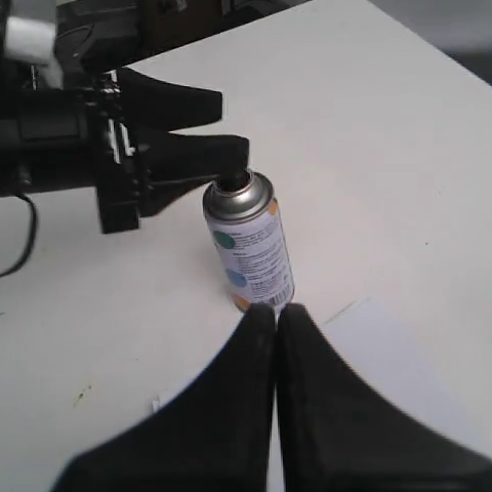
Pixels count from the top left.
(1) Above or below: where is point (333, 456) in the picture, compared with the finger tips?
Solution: Below
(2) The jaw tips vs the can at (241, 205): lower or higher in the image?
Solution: Lower
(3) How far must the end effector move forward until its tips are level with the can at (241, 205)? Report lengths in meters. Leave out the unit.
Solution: 0.245
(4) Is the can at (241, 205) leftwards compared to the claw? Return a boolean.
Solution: True
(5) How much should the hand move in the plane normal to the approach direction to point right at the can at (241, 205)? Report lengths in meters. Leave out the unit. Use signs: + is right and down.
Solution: [-0.018, 0.040]
